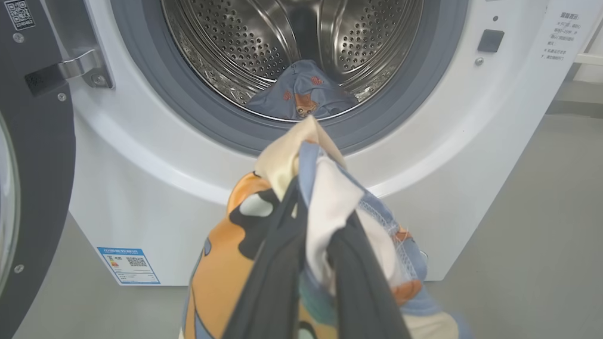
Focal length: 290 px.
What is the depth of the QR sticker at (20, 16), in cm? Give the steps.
Real span ≈ 1.9 cm
Opposite edges: (13, 0), (26, 28)
Span in the image = √((26 - 13)² + (28 - 0)²) = 31 px
Distance = focal length × real span / span in the image = 290 × 1.9 / 31 = 17.8 cm
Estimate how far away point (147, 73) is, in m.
0.276
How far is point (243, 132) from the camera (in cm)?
33.1
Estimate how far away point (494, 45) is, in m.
0.288
